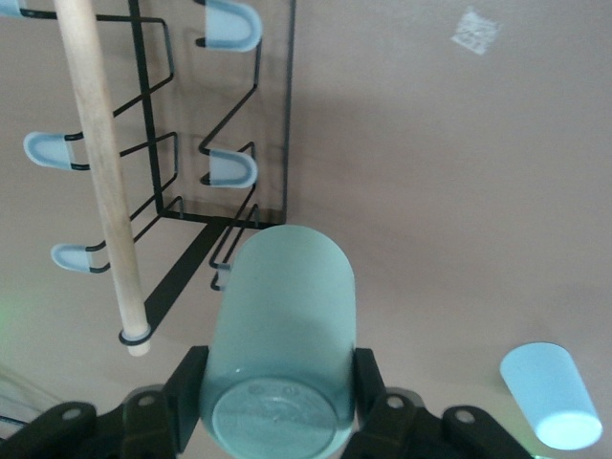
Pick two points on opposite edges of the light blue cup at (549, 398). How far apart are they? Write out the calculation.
Real span ≈ 7.1 cm
Endpoints: (523, 413), (583, 379)
Span in pixels = √((583 - 523)² + (413 - 379)²) = 69 px
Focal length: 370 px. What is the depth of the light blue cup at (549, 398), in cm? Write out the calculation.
Distance = focal length × real span / span in pixels = 370 × 7.1 / 69 = 38.1 cm
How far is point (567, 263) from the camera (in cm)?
36.0
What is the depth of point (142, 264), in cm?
42.2
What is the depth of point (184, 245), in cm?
40.2
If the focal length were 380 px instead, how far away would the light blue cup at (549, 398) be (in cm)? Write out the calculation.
Distance = focal length × real span / span in pixels = 380 × 7.1 / 69 = 39.1 cm
